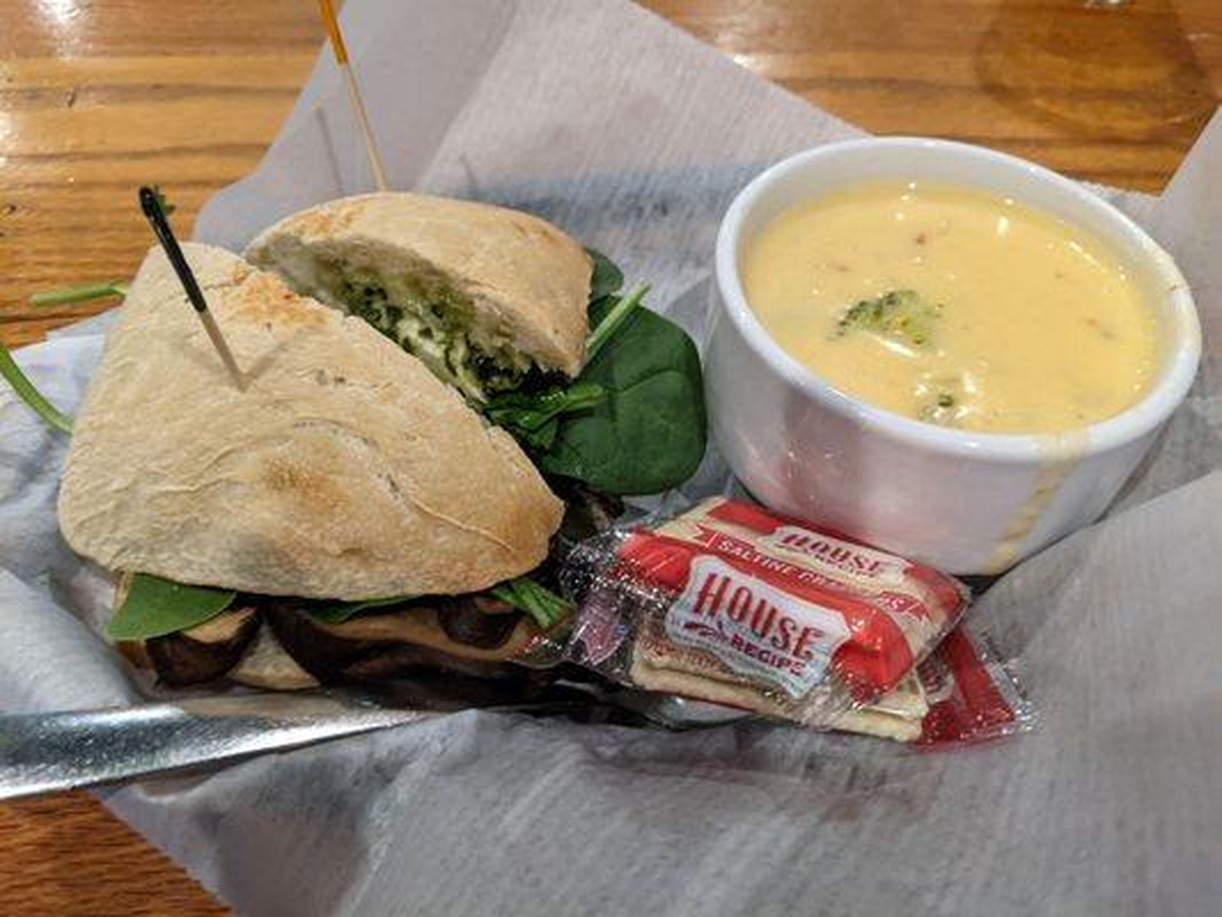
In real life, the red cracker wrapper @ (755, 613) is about 9 centimetres long.
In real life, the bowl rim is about 11 centimetres long.
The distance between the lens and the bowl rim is 40 centimetres.
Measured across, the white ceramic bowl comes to 11 centimetres.
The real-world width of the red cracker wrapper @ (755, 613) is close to 5 centimetres.
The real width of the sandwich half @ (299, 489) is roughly 9 centimetres.
